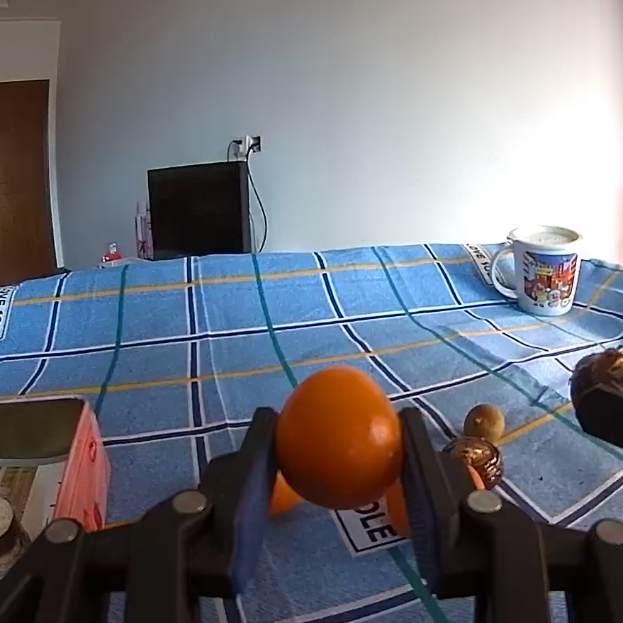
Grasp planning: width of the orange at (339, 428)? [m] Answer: Approximately 0.031 metres
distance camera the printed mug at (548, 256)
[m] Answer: Approximately 0.459 metres
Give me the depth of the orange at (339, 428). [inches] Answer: Approximately 3.9 inches
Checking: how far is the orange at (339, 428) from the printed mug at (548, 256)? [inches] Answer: Approximately 17.5 inches
